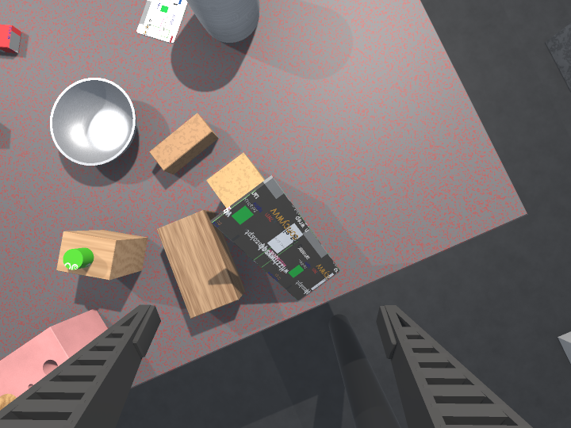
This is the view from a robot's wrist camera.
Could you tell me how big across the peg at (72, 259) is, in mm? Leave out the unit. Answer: 22
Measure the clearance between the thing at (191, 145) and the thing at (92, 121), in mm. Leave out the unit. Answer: 26
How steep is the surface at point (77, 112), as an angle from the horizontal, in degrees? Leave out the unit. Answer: 44
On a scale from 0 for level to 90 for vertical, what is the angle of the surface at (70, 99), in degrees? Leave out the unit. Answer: 62
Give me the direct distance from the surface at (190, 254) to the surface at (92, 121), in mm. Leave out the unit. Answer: 230
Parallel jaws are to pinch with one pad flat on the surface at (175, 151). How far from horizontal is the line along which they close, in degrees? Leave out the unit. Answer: 90
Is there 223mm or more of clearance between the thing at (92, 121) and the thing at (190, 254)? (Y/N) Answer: N
